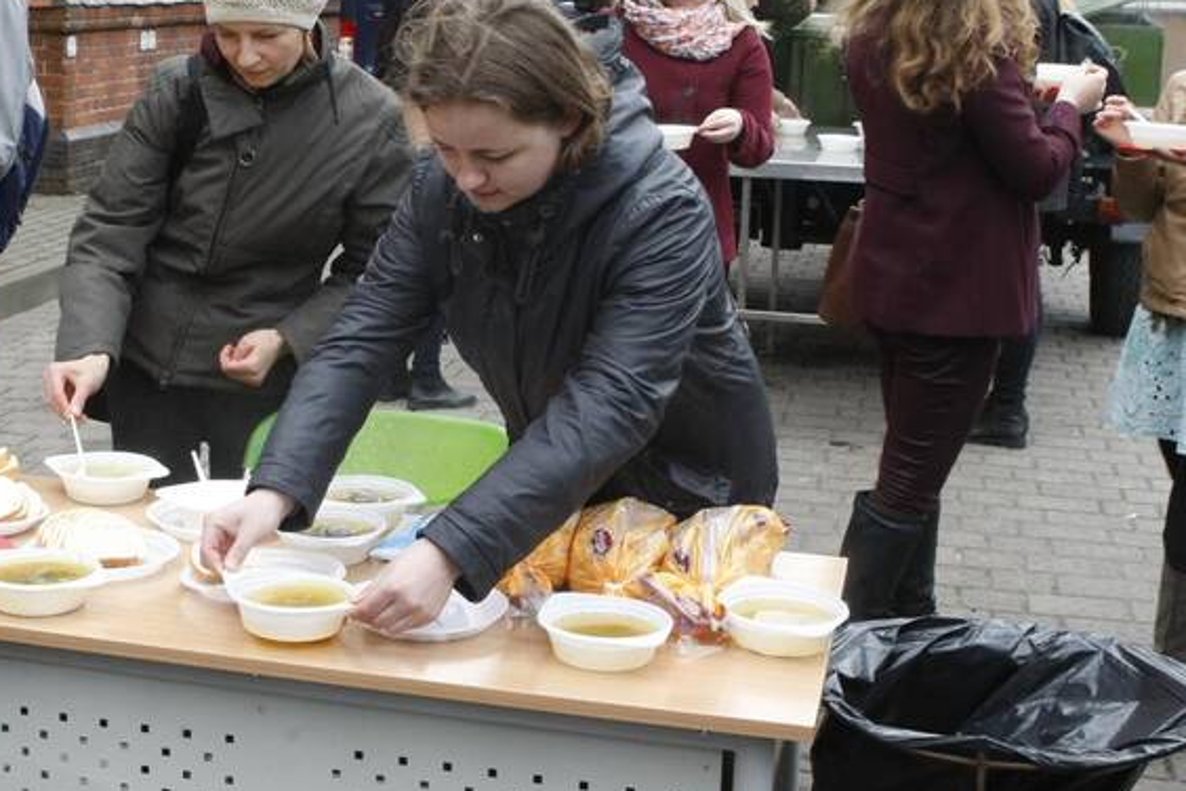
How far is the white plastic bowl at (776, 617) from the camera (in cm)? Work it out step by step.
Opposite edges: (720, 599), (845, 621)
Actual size ~ 19.4 cm
Size in the image = sqrt((845 - 720)**2 + (621 - 599)**2) = 127 px
Focal length ~ 1850 px
Depth = focal length * actual size / size in the image = 1850 * 19.4 / 127 = 282.6 cm
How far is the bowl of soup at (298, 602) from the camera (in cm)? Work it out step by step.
Opposite edges: (230, 595), (352, 595)
Actual size ~ 18.5 cm
Size in the image = 352 - 230 = 122 px
Depth = focal length * actual size / size in the image = 1850 * 18.5 / 122 = 280.5 cm
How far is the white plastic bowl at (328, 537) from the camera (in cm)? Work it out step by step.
Opposite edges: (277, 542), (394, 522)
Actual size ~ 20.4 cm
Size in the image = sqrt((394 - 277)**2 + (542 - 522)**2) = 119 px
Depth = focal length * actual size / size in the image = 1850 * 20.4 / 119 = 317.1 cm
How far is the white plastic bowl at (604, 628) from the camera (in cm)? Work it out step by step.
Opposite edges: (535, 619), (672, 635)
Actual size ~ 20.1 cm
Size in the image = sqrt((672 - 535)**2 + (635 - 619)**2) = 138 px
Depth = focal length * actual size / size in the image = 1850 * 20.1 / 138 = 269.5 cm
